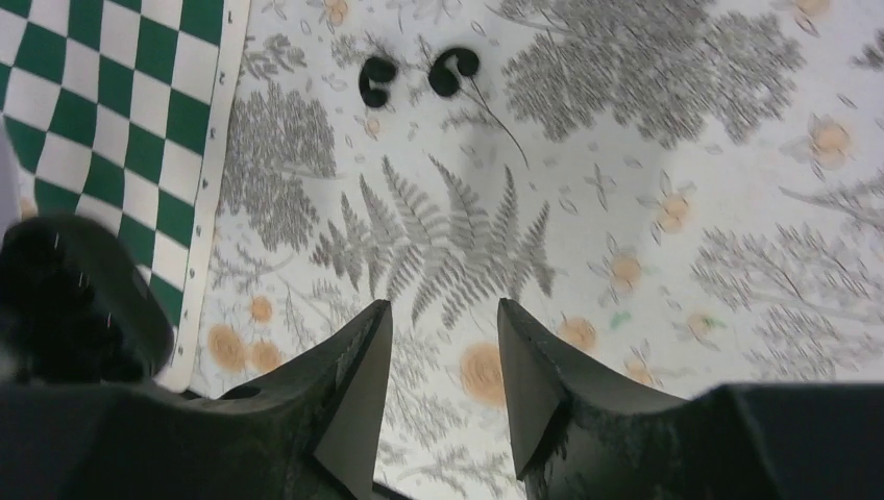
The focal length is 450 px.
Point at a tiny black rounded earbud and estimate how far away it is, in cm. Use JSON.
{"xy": [443, 78], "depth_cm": 22.6}
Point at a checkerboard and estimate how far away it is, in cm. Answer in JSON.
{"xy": [112, 72], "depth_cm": 32.5}
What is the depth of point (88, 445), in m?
0.03
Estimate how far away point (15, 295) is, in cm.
13.6
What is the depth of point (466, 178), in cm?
24.2
